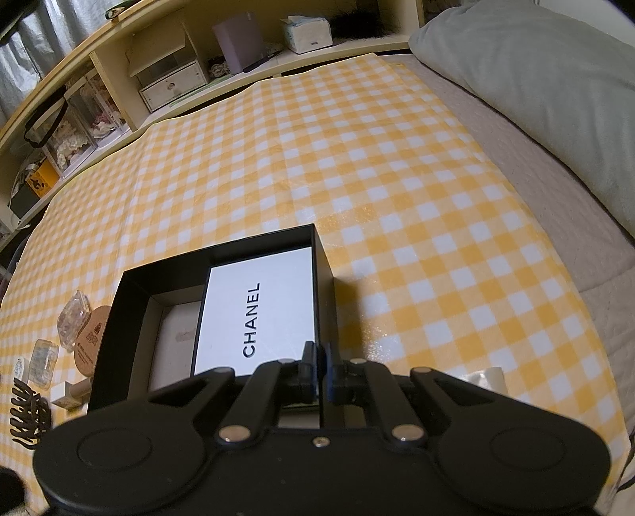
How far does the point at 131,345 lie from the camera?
9.13 inches

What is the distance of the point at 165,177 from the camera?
0.42 m

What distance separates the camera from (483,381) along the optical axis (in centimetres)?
17.1

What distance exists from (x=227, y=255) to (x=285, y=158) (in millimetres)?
192

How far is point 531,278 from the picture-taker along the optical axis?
0.696 ft

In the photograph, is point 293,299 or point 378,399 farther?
point 293,299

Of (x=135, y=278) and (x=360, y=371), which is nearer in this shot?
(x=360, y=371)

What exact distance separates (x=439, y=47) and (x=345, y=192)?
0.37 meters

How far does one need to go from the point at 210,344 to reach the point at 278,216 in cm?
16.7

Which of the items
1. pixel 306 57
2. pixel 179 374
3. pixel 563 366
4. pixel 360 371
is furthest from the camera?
pixel 306 57

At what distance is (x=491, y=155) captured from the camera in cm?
30.2

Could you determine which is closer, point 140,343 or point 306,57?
point 140,343

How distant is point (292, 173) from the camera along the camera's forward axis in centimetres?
34.4

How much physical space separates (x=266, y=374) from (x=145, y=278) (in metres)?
0.23

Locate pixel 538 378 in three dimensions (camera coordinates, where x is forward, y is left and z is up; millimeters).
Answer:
(167, -160, -77)

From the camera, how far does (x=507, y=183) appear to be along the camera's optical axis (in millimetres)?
271

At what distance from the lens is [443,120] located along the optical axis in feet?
1.14

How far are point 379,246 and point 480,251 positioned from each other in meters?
0.09

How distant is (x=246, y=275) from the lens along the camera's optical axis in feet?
0.72

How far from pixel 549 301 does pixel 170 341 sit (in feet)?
1.16

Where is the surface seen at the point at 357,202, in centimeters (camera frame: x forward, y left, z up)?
(29.6, -3.4, 7.5)

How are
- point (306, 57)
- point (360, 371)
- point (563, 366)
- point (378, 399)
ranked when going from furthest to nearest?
point (306, 57)
point (563, 366)
point (360, 371)
point (378, 399)

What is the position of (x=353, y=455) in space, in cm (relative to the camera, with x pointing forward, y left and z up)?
(4.9, -0.6, -3.5)
